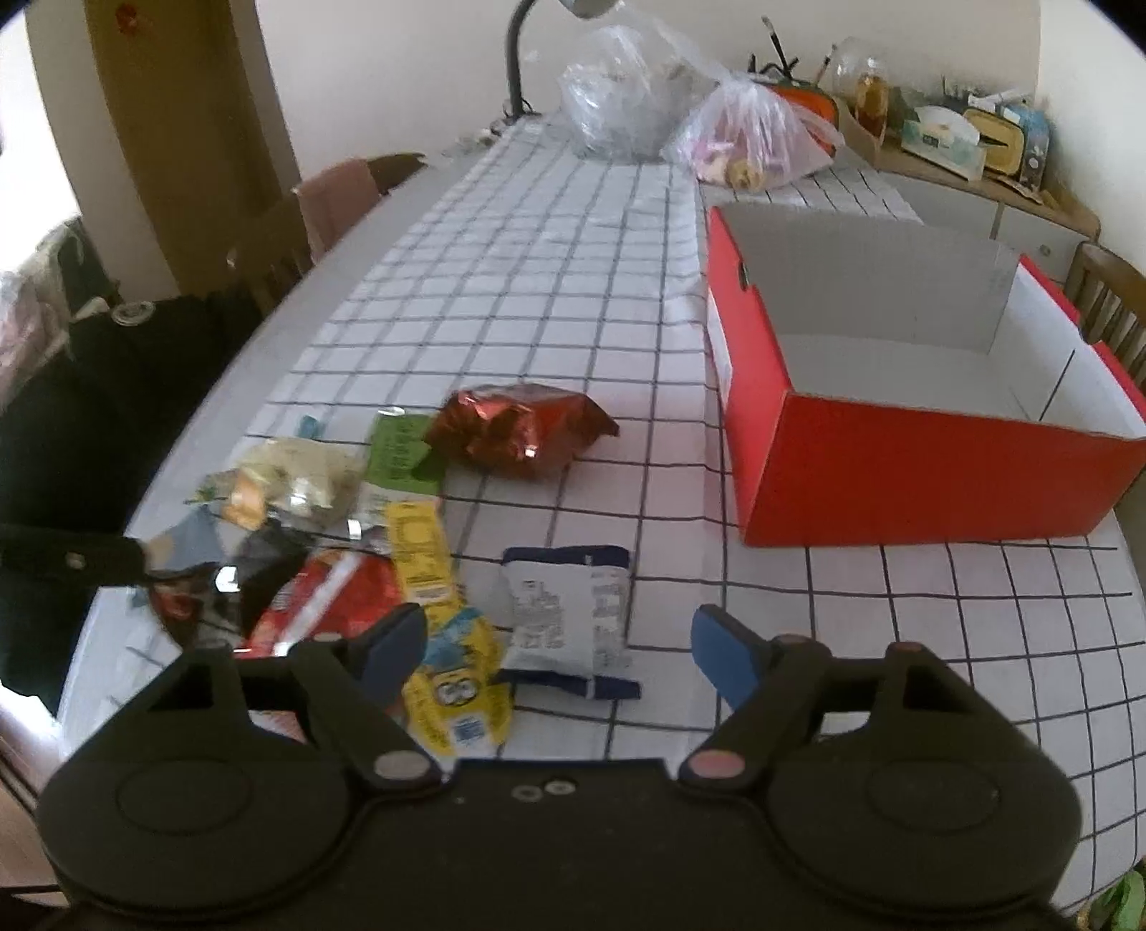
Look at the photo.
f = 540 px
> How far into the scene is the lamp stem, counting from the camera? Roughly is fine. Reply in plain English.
That's 0.75 metres.
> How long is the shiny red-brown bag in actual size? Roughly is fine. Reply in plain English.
That's around 0.09 metres.
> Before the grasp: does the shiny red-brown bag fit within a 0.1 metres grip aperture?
Yep.
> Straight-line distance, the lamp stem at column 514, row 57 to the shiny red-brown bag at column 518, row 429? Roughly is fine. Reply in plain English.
The distance is about 0.90 metres.
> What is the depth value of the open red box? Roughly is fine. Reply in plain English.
It's 0.20 metres away.
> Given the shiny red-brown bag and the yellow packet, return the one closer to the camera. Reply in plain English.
That would be the yellow packet.
